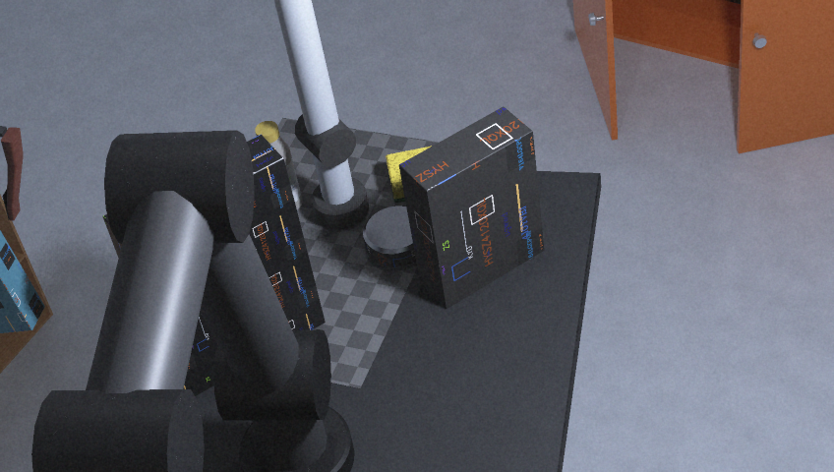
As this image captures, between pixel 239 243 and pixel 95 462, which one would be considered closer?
pixel 95 462

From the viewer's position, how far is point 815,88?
128.94 inches

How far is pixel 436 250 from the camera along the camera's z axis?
188.5 centimetres

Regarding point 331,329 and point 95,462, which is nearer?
point 95,462

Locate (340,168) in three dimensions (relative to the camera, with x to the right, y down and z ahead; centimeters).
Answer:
(-9.8, -8.7, 202.4)

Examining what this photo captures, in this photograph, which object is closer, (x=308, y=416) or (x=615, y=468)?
(x=308, y=416)

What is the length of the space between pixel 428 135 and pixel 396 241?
5.102ft

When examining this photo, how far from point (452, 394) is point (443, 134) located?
172.2cm

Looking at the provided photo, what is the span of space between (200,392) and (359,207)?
1.091 ft

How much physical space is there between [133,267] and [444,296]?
27.53 inches

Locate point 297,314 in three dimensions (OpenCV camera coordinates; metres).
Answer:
(-0.147, 0.096, 1.931)

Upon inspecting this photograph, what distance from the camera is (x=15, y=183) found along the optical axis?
1699mm

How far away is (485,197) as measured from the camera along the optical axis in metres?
1.880

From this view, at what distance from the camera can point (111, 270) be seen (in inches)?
132.53

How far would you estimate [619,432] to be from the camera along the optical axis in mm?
2911

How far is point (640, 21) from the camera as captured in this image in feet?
12.160

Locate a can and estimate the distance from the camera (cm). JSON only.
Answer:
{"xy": [389, 238], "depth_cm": 200.9}

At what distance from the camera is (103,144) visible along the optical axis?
365.8cm
